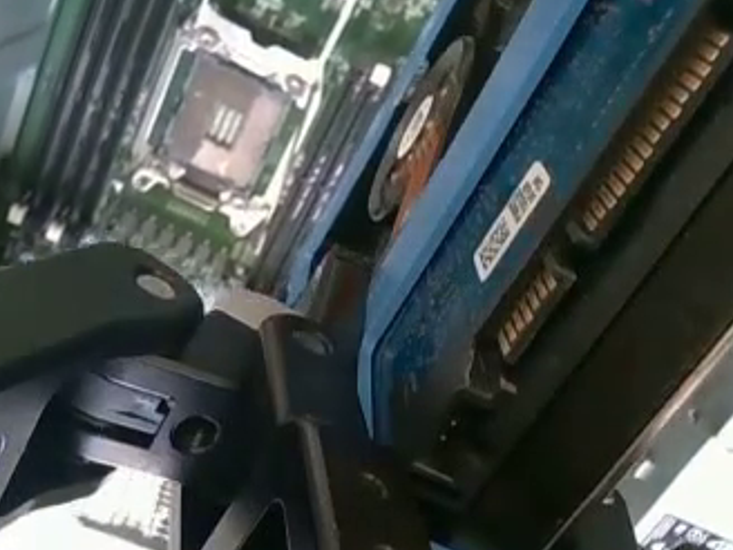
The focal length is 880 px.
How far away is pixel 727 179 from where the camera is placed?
3.36 inches

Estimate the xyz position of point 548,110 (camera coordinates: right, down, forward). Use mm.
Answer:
(22, -20, 109)

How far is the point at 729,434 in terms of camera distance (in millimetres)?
369

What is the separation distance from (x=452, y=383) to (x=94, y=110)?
1.319 ft

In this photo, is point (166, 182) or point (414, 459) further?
point (166, 182)

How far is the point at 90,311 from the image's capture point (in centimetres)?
9.2

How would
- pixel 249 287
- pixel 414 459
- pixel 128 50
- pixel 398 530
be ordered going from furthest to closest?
pixel 249 287, pixel 128 50, pixel 414 459, pixel 398 530

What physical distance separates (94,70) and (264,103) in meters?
0.08

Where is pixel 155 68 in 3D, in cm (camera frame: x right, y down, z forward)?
(-10.4, -10.1, 45.5)

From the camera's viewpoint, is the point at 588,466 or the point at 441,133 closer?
the point at 588,466

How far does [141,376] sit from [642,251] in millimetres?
55

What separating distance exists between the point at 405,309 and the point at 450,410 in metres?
0.03

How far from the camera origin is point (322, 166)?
0.47m

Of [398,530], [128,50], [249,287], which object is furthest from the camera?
[249,287]

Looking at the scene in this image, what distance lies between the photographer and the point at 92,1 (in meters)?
0.44

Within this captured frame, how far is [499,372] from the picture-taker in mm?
99

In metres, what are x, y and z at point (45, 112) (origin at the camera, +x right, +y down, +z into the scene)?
(-0.163, -0.081, 0.464)

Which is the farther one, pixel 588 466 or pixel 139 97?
pixel 139 97

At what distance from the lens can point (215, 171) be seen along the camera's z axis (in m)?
0.47

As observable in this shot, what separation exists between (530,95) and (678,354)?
41 mm

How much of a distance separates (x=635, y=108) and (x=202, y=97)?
0.39m

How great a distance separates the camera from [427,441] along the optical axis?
0.335ft

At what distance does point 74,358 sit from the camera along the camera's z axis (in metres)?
0.09
